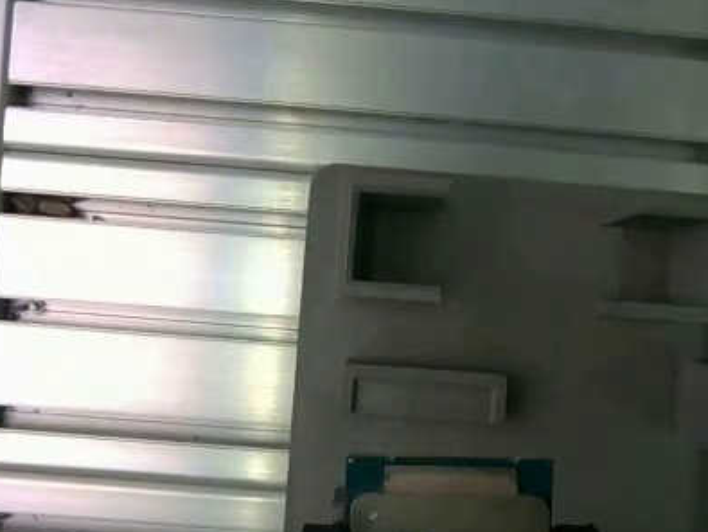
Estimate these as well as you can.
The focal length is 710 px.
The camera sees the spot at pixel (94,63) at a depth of 271 mm.
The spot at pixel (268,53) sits 268 mm from the camera.
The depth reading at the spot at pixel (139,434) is 269 mm.
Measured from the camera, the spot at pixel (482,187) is 258 mm away.
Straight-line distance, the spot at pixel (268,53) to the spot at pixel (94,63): 65 mm.
